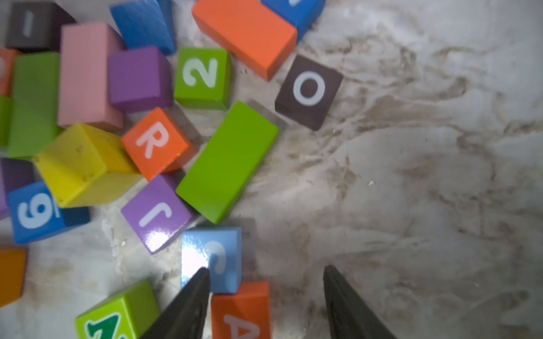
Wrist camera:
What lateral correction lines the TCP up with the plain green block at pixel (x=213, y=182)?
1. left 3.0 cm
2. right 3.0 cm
1.
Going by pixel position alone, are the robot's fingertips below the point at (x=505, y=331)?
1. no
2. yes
1.
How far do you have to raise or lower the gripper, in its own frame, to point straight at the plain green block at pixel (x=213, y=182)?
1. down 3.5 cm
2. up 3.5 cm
2.
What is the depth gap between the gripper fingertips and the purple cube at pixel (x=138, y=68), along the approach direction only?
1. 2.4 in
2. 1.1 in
1.
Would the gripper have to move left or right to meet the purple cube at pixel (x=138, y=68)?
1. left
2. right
1.
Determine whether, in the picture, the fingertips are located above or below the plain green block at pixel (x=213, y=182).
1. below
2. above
1.
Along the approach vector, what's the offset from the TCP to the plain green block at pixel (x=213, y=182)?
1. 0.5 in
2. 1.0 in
2.
